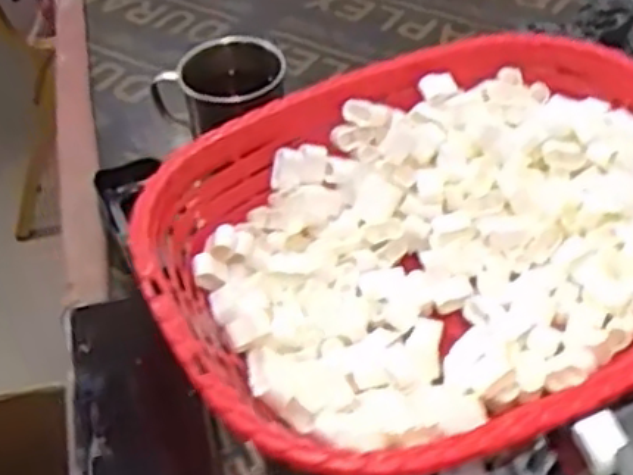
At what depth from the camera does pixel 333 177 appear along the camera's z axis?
563 mm

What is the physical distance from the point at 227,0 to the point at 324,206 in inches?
12.81

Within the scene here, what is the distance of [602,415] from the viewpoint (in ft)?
1.28

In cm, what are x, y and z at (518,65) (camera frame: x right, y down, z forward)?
(13.7, -11.7, 60.0)

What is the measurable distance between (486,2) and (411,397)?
454 millimetres

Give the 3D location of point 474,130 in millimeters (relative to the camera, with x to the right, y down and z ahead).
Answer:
(103, -70, 572)

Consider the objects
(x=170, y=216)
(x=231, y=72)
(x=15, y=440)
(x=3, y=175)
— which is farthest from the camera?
(x=3, y=175)

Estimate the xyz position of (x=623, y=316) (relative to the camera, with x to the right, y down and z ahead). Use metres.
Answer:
(0.177, 0.046, 0.507)

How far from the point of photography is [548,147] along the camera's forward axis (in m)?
0.57

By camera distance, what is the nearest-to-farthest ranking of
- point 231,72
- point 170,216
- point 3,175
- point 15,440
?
1. point 170,216
2. point 231,72
3. point 15,440
4. point 3,175

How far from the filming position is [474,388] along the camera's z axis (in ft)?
1.56

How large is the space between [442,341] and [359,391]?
61mm

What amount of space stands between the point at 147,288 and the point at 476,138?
240mm

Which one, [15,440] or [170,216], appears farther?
[15,440]

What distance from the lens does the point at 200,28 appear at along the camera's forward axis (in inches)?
30.98

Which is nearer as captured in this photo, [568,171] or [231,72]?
[568,171]

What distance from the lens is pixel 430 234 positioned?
560mm

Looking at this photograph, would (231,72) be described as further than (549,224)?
Yes

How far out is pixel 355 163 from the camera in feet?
1.87

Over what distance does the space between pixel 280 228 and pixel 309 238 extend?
0.02m

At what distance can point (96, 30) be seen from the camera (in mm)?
786

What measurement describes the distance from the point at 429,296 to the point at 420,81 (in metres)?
0.15

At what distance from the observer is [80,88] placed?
2.566ft
